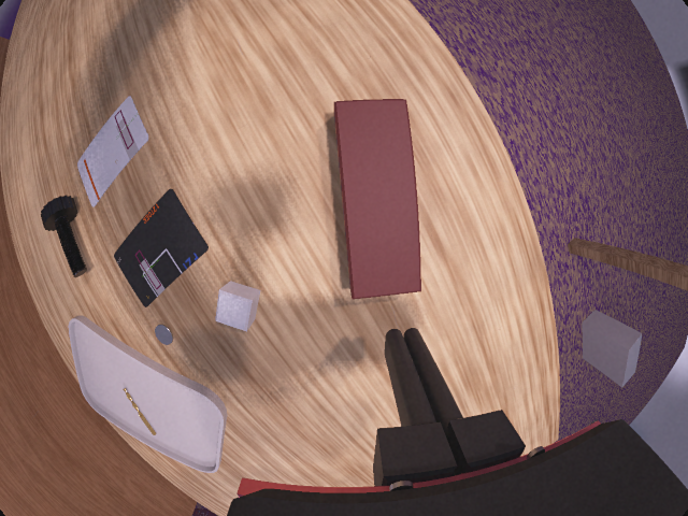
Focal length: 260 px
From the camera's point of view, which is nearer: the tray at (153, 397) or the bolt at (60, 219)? Of the two, the tray at (153, 397) and the bolt at (60, 219), the one nearest the camera is the bolt.
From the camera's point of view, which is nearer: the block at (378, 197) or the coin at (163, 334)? Of the two, the block at (378, 197) and the coin at (163, 334), the one nearest the camera is the block.
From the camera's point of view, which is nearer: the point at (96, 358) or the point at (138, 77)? Of the two, the point at (96, 358) and the point at (138, 77), the one nearest the camera is the point at (138, 77).
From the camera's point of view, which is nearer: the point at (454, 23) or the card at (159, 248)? Of the two, the point at (454, 23) and the card at (159, 248), the one nearest the camera is the card at (159, 248).
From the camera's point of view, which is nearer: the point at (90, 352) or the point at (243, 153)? Of the two, the point at (90, 352) and the point at (243, 153), the one nearest the camera is the point at (243, 153).
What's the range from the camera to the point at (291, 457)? From the lens, the point at (291, 457) is about 207 millimetres away.
